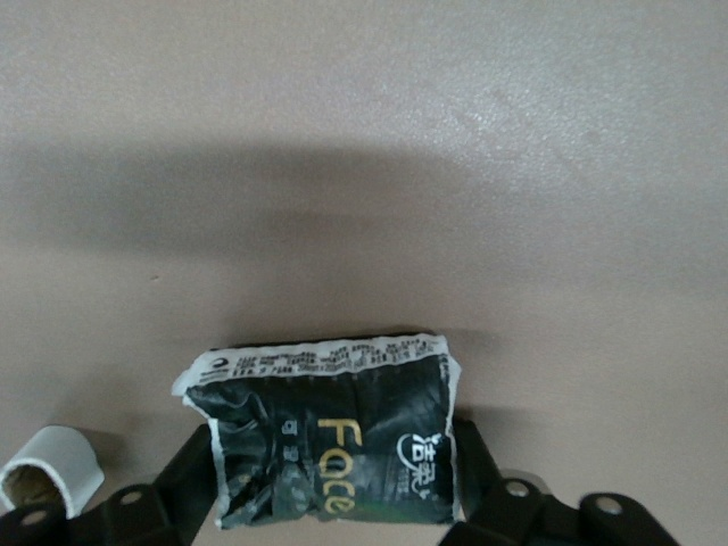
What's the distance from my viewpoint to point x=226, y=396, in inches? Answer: I'd estimate 5 inches.
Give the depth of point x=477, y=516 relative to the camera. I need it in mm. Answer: Around 95 millimetres.
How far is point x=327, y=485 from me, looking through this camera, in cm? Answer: Close to 12 centimetres.
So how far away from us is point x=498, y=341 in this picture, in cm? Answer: It's 14 centimetres away.
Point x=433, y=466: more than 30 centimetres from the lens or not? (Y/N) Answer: N
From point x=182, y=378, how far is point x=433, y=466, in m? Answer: It's about 0.08 metres.
